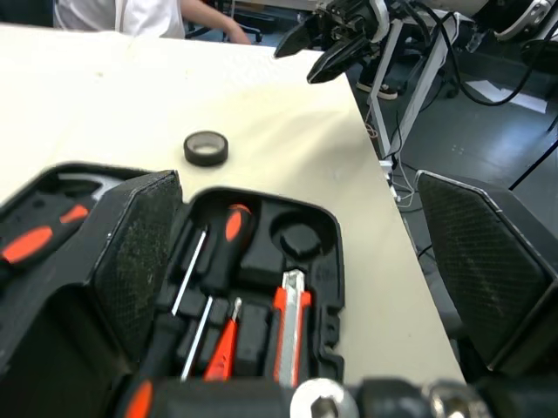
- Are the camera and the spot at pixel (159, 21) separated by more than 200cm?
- no
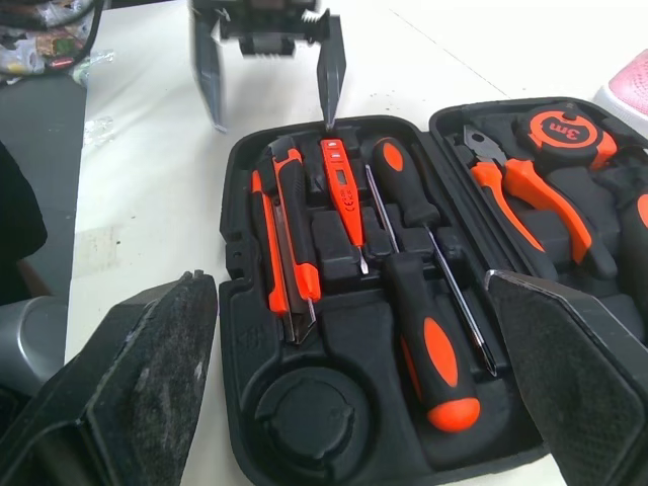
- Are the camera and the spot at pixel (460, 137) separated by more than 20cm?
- yes
